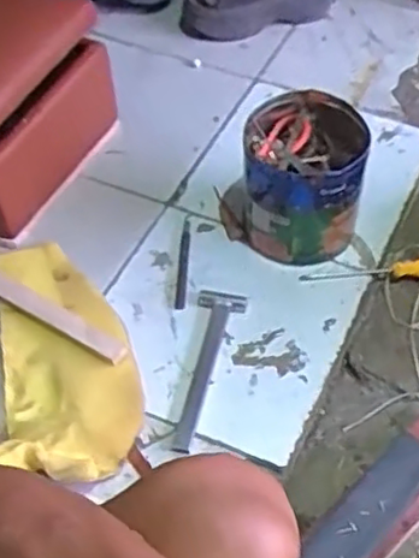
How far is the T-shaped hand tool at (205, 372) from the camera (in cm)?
87.7
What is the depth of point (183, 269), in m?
0.961
